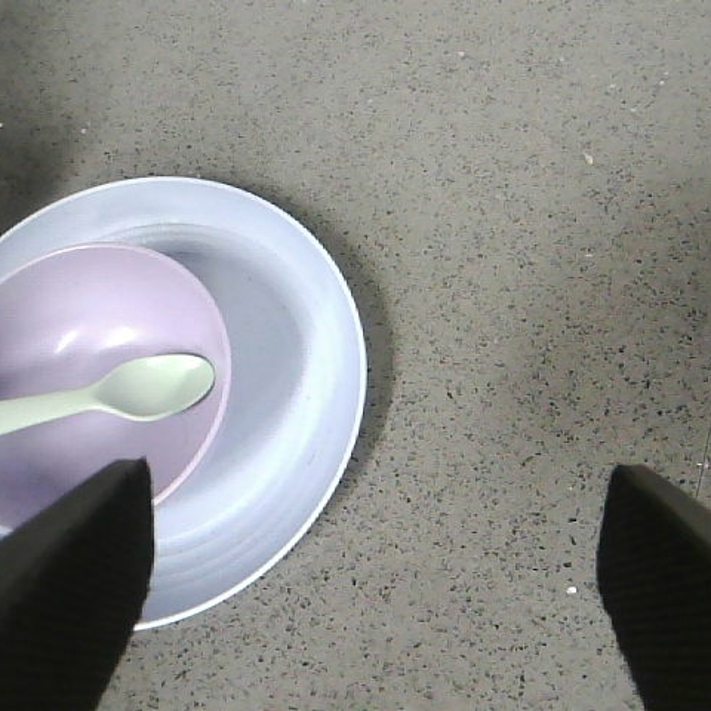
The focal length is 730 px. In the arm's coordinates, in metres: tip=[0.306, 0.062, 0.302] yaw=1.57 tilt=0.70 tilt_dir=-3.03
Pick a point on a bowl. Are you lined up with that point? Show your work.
Bowl: pixel (270, 470)
Where the gripper would land if lowered vertically: (421, 555)
Error right in the image ≈ -0.072 m
Error up in the image ≈ 0.039 m
Image right, in the arm's axes = (cos(yaw), sin(yaw)) = (cos(1.57), sin(1.57)) = (0.001, 1.000)
Image up, in the arm's axes = (-sin(yaw), cos(yaw)) = (-1.000, 0.001)
Move = error right × image right + error up × image up = -0.072 × (0.001, 1.000) + 0.039 × (-1.000, 0.001) = (-0.039, -0.072) m
Goal = tip + move = (0.306, 0.062) + (-0.039, -0.072) = (0.267, -0.010) m
Distance to move = √((-0.039)² + (-0.072)²) = 0.082 m
Lined up (within 0.02 m)? 0.082 ≥ 0.02, so no
